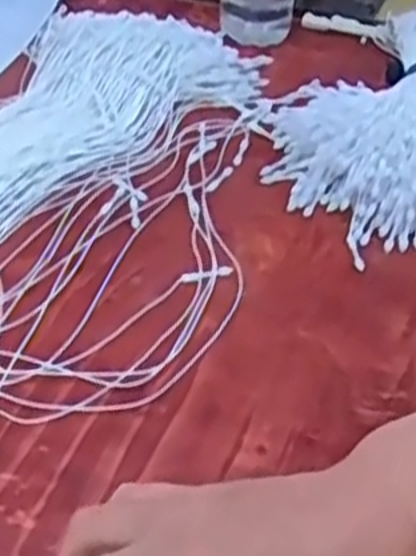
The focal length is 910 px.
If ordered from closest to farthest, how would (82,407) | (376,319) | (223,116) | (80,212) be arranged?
(82,407)
(376,319)
(80,212)
(223,116)

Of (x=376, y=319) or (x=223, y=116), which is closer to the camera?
(x=376, y=319)

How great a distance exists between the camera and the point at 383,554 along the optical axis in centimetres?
32.8

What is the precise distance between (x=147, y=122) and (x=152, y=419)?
0.275 metres

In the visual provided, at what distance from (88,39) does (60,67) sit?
0.129 feet

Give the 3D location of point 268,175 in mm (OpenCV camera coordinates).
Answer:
(42, -71, 626)

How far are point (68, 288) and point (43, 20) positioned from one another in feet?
1.114

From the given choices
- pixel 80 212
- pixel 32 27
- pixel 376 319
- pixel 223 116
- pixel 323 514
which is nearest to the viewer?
pixel 323 514

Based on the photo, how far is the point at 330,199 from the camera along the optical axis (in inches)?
23.98

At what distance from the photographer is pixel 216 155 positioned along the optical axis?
2.115 feet

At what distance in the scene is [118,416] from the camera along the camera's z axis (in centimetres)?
46.2

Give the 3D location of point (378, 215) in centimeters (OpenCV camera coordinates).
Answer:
(10.8, -4.0, 57.9)

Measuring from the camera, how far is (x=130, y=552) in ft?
1.120

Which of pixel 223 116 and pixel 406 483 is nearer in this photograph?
pixel 406 483

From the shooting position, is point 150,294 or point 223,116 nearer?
point 150,294

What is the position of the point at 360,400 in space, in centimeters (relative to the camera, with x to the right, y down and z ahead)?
(7.8, 6.3, 47.1)

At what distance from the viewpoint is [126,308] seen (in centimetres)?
53.3

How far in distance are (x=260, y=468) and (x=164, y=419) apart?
2.16 inches

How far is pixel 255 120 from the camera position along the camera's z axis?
0.673 metres

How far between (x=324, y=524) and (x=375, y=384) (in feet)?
0.526

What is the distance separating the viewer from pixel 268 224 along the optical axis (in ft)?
1.912

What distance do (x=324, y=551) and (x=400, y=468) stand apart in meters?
0.044

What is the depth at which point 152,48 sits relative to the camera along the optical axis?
727mm
